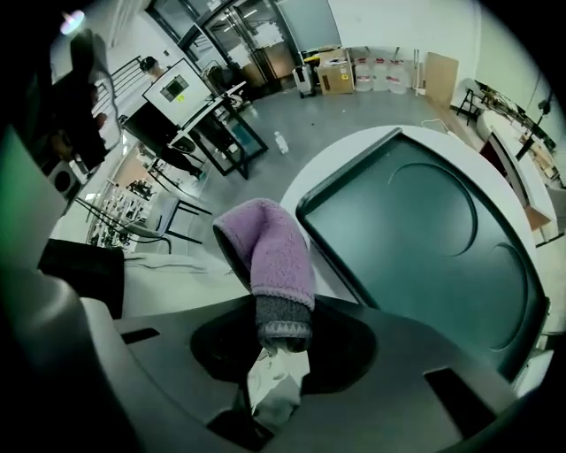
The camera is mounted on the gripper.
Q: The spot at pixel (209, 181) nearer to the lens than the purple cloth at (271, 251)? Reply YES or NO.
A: NO
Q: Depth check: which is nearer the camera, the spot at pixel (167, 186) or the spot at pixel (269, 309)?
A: The spot at pixel (269, 309)
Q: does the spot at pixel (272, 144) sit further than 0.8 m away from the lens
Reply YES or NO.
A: YES
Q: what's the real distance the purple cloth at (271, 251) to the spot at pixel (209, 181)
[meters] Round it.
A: 2.1 m
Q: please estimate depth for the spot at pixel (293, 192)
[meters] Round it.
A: 0.2 m
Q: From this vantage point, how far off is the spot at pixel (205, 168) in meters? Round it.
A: 2.0 m
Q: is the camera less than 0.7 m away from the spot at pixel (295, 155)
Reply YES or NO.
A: NO
